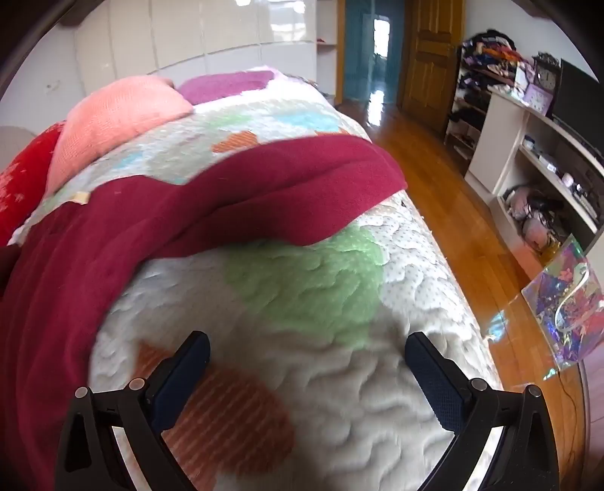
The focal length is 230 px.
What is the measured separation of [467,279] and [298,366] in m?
0.993

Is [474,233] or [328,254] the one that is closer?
[328,254]

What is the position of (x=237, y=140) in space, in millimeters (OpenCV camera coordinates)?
(-57, -109, 173)

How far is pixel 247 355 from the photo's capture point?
87mm

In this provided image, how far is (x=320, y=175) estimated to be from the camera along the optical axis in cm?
10.9

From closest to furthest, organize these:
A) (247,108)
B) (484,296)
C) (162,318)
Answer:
(162,318)
(247,108)
(484,296)

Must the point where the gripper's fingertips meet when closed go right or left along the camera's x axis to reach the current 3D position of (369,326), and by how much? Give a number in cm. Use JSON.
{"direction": "right", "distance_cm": 2.5}

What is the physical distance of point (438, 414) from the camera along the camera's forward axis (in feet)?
0.200

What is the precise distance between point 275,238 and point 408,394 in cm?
9.1

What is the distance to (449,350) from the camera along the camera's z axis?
7.9 cm

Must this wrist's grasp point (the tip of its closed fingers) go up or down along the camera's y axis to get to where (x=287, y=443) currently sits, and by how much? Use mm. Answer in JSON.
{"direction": "down", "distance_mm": 28}

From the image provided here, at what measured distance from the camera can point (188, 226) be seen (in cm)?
11.2

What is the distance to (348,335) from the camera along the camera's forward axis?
8.7 cm

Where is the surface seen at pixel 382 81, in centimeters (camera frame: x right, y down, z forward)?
(96.1, -227.0, 204.8)

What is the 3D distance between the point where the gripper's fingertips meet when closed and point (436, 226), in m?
1.083

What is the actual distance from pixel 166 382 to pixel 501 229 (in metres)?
1.444

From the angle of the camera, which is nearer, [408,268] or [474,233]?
[408,268]

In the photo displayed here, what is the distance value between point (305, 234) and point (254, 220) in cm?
2.5

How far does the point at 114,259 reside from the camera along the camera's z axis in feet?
0.331

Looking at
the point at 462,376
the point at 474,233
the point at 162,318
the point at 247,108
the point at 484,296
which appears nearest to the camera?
the point at 462,376

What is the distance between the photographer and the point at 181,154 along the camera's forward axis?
0.588ft

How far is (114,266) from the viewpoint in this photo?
0.331 feet

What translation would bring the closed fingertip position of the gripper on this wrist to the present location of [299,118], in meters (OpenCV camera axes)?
(-0.005, -0.176, 0.057)

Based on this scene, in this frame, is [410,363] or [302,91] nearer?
[410,363]

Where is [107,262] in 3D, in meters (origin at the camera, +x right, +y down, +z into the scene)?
(-0.113, -0.003, 0.099)

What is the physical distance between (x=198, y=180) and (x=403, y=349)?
12.6 centimetres
